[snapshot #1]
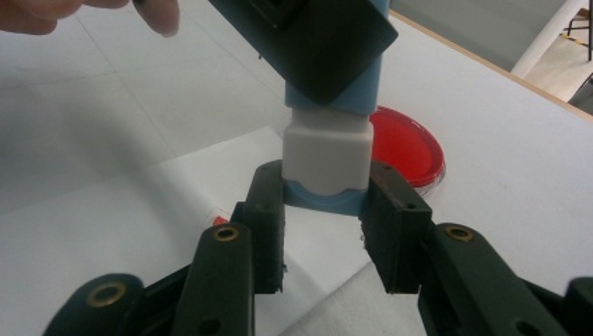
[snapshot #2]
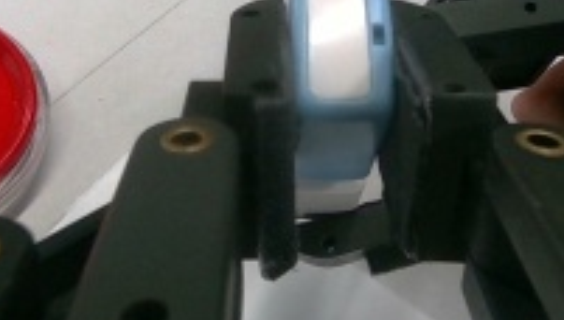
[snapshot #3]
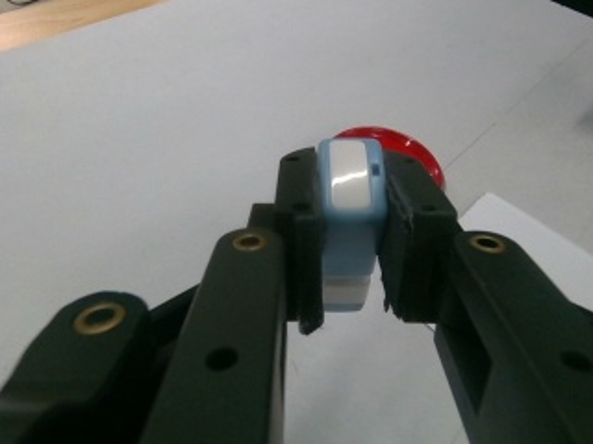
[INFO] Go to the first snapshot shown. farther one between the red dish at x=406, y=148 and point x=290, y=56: the red dish at x=406, y=148
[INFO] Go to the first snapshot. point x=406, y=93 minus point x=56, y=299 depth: 0.17 m
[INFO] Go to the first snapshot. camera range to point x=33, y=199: 0.13 m
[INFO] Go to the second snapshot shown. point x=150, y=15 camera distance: 0.23 m
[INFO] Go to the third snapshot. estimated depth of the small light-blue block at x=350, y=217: 0.10 m
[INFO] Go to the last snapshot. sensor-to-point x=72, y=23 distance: 0.36 m
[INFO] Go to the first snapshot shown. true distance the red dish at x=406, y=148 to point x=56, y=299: 0.19 m
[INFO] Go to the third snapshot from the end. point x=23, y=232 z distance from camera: 0.12 m
